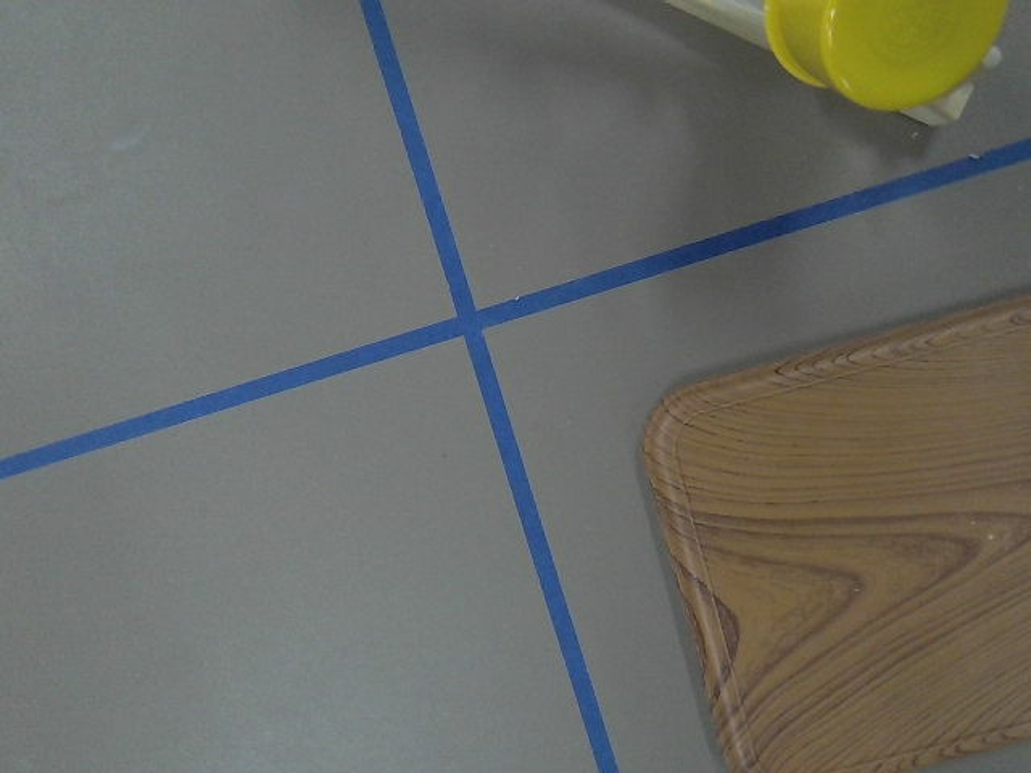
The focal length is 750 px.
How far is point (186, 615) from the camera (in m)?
0.398
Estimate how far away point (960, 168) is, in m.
0.370
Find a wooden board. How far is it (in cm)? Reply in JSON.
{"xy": [843, 490], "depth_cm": 36.6}
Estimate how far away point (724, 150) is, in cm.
37.5
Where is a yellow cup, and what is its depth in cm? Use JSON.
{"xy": [893, 55], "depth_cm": 27.7}
